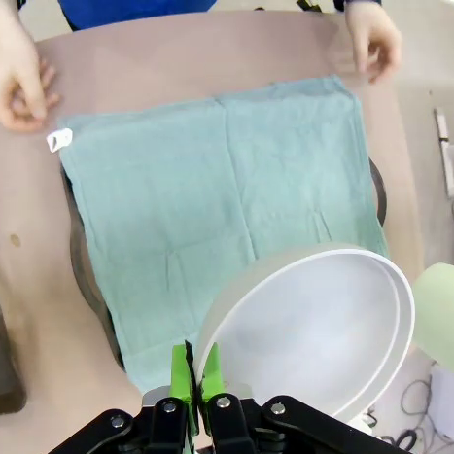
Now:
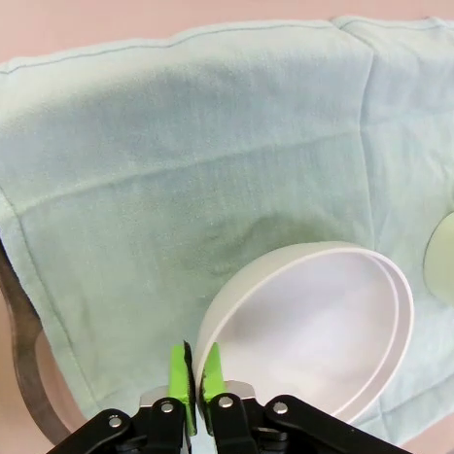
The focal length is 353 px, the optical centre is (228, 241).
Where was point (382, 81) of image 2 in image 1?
[233, 121]
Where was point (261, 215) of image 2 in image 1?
[180, 183]
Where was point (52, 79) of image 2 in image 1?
[95, 126]
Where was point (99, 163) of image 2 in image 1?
[113, 160]
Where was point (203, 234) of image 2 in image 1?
[154, 191]
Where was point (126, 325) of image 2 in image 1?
[120, 231]
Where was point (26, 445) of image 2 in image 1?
[56, 317]
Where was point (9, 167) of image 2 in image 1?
[78, 159]
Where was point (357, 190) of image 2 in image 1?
[226, 172]
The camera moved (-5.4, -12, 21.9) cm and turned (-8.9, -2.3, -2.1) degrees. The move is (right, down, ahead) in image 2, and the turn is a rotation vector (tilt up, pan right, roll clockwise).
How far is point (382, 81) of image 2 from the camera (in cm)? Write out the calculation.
Same point in image 1: (233, 121)
Lens distortion: too large to triangulate
Estimated depth ≈ 16.3 cm
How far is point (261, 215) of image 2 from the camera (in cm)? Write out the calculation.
Same point in image 1: (180, 183)
Lens distortion: small
With the camera's turn undone = (180, 183) rotated by (8.9, 2.3, 2.1) degrees = (196, 124)
Shift in y = 124 - 215 = -91 px
Pixels from centre = 124 - 241 = -117 px
Depth = (focal length * move down - pixels from centre * move ahead) / shift = (353 * (-12) - (-117) * 21.9) / (-91) = (-4236 - (-2562.3)) / (-91) = -1673.7 / (-91) = 18.4 cm
